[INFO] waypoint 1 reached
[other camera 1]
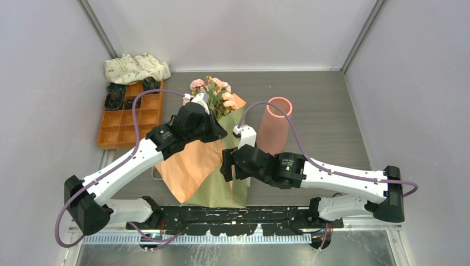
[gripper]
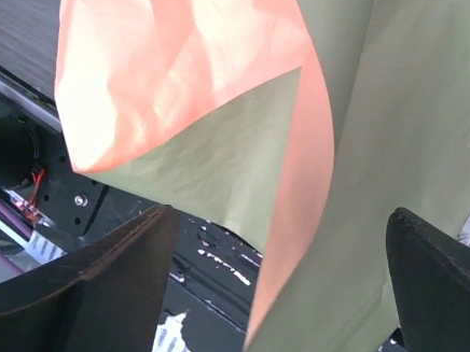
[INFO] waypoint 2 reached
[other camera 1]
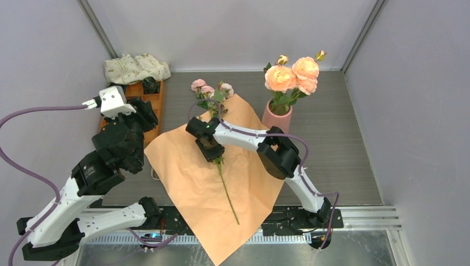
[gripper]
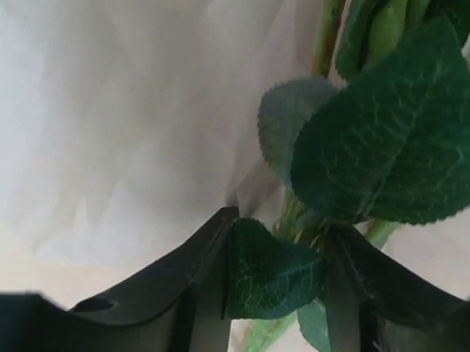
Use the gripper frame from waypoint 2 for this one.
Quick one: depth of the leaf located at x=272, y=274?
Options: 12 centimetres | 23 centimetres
12 centimetres
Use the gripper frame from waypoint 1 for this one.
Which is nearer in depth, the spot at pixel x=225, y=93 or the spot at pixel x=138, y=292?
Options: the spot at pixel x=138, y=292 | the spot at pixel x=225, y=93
the spot at pixel x=138, y=292
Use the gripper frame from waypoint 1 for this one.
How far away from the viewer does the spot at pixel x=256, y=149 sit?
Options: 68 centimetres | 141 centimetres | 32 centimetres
32 centimetres
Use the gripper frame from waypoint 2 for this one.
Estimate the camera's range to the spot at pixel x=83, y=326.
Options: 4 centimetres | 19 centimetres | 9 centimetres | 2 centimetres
4 centimetres
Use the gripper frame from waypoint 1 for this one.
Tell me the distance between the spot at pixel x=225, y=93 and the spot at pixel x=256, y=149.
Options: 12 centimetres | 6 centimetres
6 centimetres
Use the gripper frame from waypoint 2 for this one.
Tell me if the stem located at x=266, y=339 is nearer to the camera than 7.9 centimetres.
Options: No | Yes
No
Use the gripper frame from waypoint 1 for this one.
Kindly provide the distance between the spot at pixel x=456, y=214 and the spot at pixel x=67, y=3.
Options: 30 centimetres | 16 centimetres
30 centimetres
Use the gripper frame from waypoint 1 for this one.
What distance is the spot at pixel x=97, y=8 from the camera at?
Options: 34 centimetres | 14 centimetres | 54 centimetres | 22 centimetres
34 centimetres
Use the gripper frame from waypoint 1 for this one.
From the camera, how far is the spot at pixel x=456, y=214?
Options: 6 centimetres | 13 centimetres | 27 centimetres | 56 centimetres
27 centimetres
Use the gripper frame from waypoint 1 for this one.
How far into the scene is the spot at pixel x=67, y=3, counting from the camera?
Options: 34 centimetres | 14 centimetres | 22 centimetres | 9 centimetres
34 centimetres
